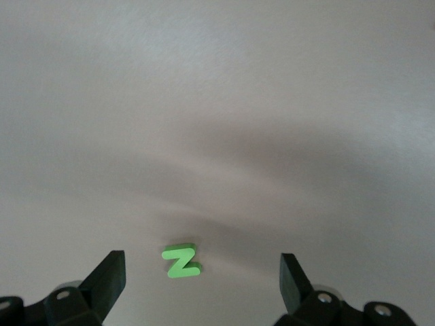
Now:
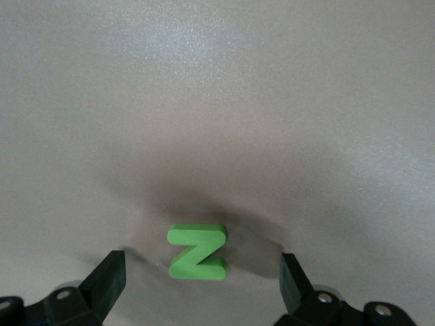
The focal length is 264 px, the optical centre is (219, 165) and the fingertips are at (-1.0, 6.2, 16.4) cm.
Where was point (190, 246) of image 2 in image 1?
[176, 259]
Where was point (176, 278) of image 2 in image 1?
[173, 277]
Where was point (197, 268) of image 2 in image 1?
[183, 270]
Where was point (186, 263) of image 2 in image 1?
[177, 268]
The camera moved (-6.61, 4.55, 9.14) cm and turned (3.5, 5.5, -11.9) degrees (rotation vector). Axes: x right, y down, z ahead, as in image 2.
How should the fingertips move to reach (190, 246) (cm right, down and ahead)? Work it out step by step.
Match in image 1: (176, 259)
Lens distortion: small
With the camera's turn undone = (176, 259) rotated by (-3.5, -5.5, 11.9) degrees = (127, 266)
Shift in x = 127 - 190 = -63 px
Pixels from centre = 127 - 219 = -92 px
Depth = (focal length × move right - pixels from centre × move ahead) / shift = (264 × (-6.61) - (-92) × 9.14) / (-63) = (-1745.04 - (-840.88)) / (-63) = -904.16 / (-63) = 14.4 cm
Right of the camera = (x - centre x) × depth / focal length = (190 - 219) × 14.4 / 264 = -1.6 cm
Down from the camera = (y - centre y) × depth / focal length = (246 - 165) × 14.4 / 264 = 4.4 cm
Offset = (right, down, depth) - fingertips = (-1.6, 4.4, 14.4) - (-1.0, 6.2, 16.4) = (-0.6, -1.8, -2.0) cm
Would closing now pinch that exact spot? no
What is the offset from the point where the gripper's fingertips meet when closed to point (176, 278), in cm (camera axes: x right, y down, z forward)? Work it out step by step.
Match in image 1: (173, 277)
Lens distortion: small
With the camera's turn undone = (173, 277) rotated by (-3.5, -5.5, 11.9) degrees = (120, 284)
Shift in x = 120 - 176 = -56 px
Pixels from centre = 120 - 219 = -99 px
Depth = (focal length × move right - pixels from centre × move ahead) / shift = (264 × (-6.61) - (-99) × 9.14) / (-56) = (-1745.04 - (-904.86)) / (-56) = -840.18 / (-56) = 15.0 cm
Right of the camera = (x - centre x) × depth / focal length = (176 - 219) × 15.0 / 264 = -2.4 cm
Down from the camera = (y - centre y) × depth / focal length = (278 - 165) × 15.0 / 264 = 6.4 cm
Offset = (right, down, depth) - fingertips = (-2.4, 6.4, 15.0) - (-1.0, 6.2, 16.4) = (-1.4, 0.2, -1.4) cm
Would closing now pinch that exact spot? yes
